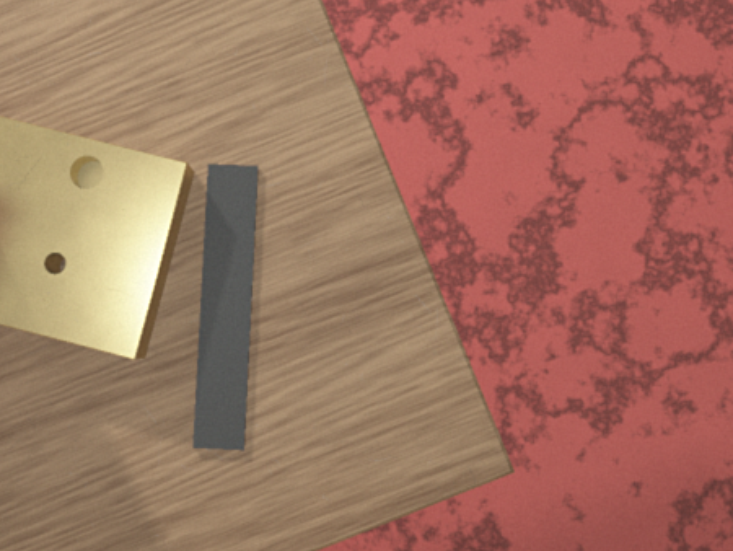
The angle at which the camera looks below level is 85°.
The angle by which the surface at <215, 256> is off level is 0°.
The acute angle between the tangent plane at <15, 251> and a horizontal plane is 0°.
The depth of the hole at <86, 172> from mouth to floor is 1.3 centimetres.
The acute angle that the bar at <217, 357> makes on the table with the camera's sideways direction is 88°.
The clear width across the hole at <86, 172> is 1.7 centimetres.
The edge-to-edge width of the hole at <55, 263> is 1.1 centimetres.
